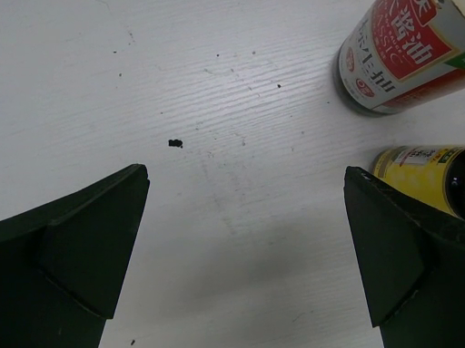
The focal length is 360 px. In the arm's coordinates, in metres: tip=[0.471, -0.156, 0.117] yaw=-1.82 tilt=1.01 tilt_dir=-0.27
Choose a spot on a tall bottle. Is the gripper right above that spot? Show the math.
Tall bottle: at (409, 40)
Spot straight below the gripper: (245, 175)
Gap right in the picture ≈ 0.065 m
Gap up in the picture ≈ 0.053 m
Picture right, in the arm's axes = (cos(yaw), sin(yaw)) = (cos(-1.82), sin(-1.82)) = (-0.247, -0.969)
Picture up, in the arm's axes = (-sin(yaw), cos(yaw)) = (0.969, -0.247)
Move = gap right × picture right + gap up × picture up = 0.065 × (-0.247, -0.969) + 0.053 × (0.969, -0.247) = (0.035, -0.076) m
Goal = tip + move = (0.471, -0.156) + (0.035, -0.076) = (0.506, -0.232) m
Distance to move = √(0.035² + (-0.076)²) = 0.084 m
Lined up (within 0.02 m)? 0.084 ≥ 0.02, so no
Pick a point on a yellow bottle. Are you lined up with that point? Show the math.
Yellow bottle: at (431, 178)
Spot straight below the gripper: (245, 175)
Gap right in the picture ≈ 0.088 m
Gap up in the picture ≈ -0.002 m
Picture right, in the arm's axes = (cos(yaw), sin(yaw)) = (cos(-1.82), sin(-1.82)) = (-0.247, -0.969)
Picture up, in the arm's axes = (-sin(yaw), cos(yaw)) = (0.969, -0.247)
Move = gap right × picture right + gap up × picture up = 0.088 × (-0.247, -0.969) + (-0.002) × (0.969, -0.247) = (-0.024, -0.085) m
Goal = tip + move = (0.471, -0.156) + (-0.024, -0.085) = (0.447, -0.241) m
Distance to move = √((-0.024)² + (-0.085)²) = 0.088 m
Lined up (within 0.02 m)? 0.088 ≥ 0.02, so no
